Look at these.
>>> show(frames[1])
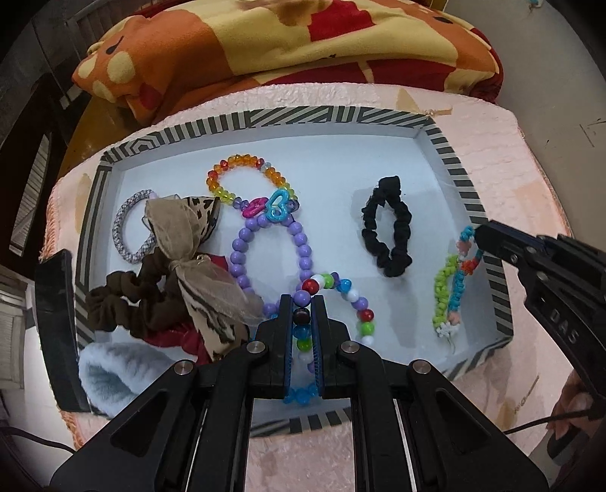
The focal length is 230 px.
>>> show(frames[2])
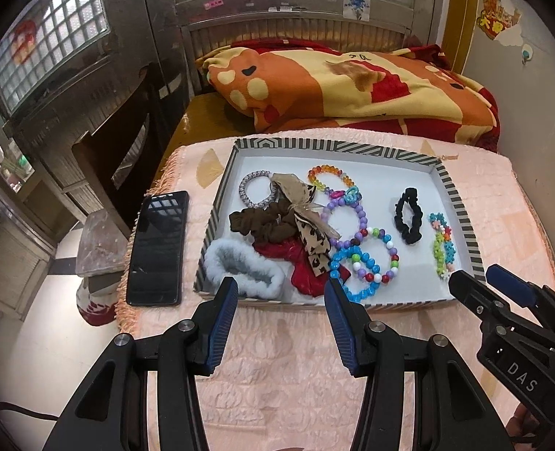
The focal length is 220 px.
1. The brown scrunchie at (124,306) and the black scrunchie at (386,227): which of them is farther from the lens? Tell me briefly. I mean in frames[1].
The black scrunchie, I'd say.
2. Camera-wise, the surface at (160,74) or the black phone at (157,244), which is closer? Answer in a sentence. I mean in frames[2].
It looks like the black phone at (157,244) is nearer.
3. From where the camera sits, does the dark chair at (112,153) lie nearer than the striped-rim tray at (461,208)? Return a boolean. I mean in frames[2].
False
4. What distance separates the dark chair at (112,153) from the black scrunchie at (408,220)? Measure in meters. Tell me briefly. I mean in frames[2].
0.475 m
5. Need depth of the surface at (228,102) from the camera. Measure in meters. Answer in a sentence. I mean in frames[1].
It's 0.179 m away.
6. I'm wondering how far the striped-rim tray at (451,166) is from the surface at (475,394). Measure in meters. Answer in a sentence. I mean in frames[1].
It comes to 0.215 m.
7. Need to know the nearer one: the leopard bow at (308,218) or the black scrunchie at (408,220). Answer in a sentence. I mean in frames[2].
That would be the leopard bow.
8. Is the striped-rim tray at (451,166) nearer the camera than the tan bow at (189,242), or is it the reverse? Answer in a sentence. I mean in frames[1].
That would be the tan bow.
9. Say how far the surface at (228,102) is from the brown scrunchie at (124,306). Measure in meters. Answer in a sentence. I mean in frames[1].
They're about 0.187 m apart.
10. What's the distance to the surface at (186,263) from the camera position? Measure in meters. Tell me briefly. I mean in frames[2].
0.245 m.
